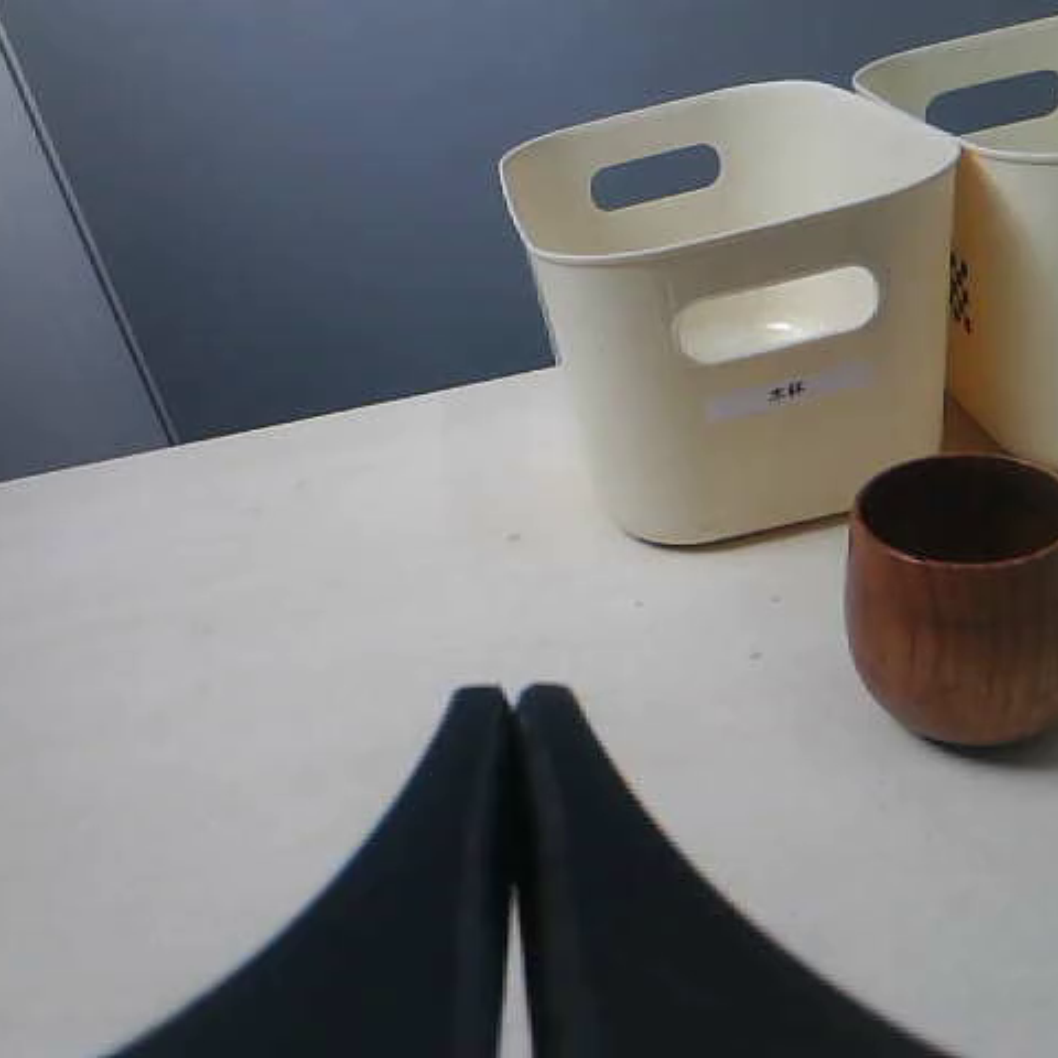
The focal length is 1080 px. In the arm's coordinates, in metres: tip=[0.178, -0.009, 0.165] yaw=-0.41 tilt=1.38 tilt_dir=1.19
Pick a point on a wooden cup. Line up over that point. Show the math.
Wooden cup: at (966, 598)
Spot straight below the gripper: below the image
Error right in the image ≈ 0.117 m
Error up in the image ≈ 0.177 m
Image right, in the arm's axes = (cos(yaw), sin(yaw)) = (cos(-0.41), sin(-0.41)) = (0.917, -0.399)
Image up, in the arm's axes = (-sin(yaw), cos(yaw)) = (0.399, 0.917)
Move = error right × image right + error up × image up = 0.117 × (0.917, -0.399) + 0.177 × (0.399, 0.917) = (0.178, 0.116) m
New position = tip + move = (0.178, -0.009) + (0.178, 0.116) = (0.356, 0.107) m
Length of the move = √(0.178² + 0.116²) = 0.212 m
Already lined up (within 0.02 m)? 0.212 ≥ 0.02, so no
